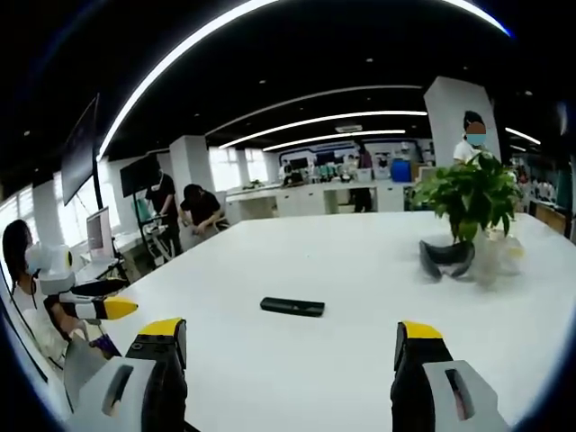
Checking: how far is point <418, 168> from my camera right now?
About 2058 millimetres

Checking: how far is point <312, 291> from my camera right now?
About 471 millimetres

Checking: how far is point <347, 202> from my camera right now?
About 3732 millimetres

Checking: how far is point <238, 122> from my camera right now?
About 3591 millimetres

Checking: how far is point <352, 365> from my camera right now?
About 241 millimetres

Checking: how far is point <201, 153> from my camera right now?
About 3498 millimetres

